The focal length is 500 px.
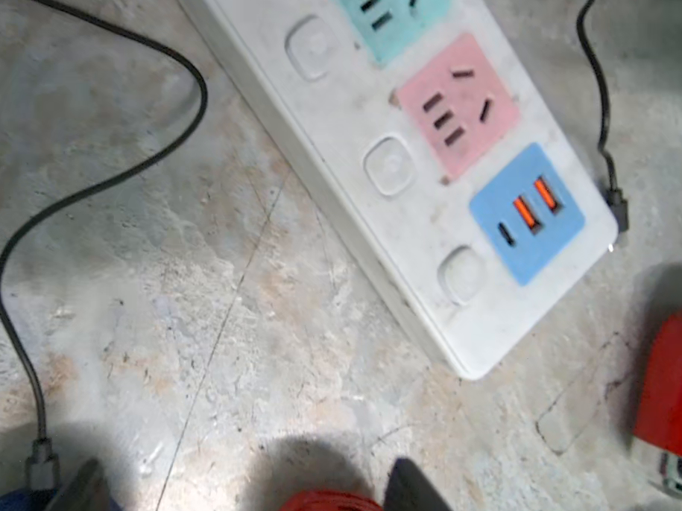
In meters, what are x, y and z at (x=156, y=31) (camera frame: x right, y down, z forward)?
(-0.063, -0.072, 0.156)

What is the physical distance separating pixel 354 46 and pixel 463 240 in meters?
0.069

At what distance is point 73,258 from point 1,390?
0.045 meters

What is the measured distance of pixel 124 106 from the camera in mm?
155

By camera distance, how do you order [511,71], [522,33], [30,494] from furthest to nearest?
1. [522,33]
2. [511,71]
3. [30,494]

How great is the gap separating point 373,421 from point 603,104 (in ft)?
0.504

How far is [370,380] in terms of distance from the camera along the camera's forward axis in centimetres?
20.0

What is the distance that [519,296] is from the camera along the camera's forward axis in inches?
7.24

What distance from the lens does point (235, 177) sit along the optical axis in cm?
17.2

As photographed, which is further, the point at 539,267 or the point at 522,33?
the point at 522,33

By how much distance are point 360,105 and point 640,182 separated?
145 mm

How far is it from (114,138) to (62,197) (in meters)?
0.025

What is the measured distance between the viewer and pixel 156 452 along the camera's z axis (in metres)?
0.172

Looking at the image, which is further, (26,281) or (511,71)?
(511,71)

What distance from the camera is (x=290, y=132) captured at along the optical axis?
154 mm

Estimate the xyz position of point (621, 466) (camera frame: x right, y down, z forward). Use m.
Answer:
(0.114, 0.080, 0.248)

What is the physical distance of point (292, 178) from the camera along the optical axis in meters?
0.181

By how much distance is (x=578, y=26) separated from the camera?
0.218m

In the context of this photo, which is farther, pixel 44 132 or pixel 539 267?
pixel 539 267

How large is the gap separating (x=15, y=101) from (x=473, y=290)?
16.0 cm

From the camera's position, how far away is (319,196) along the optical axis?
17.3 centimetres

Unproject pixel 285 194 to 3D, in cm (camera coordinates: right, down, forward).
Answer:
(-2.1, -2.1, 18.0)

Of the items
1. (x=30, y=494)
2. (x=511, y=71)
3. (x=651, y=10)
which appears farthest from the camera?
(x=651, y=10)
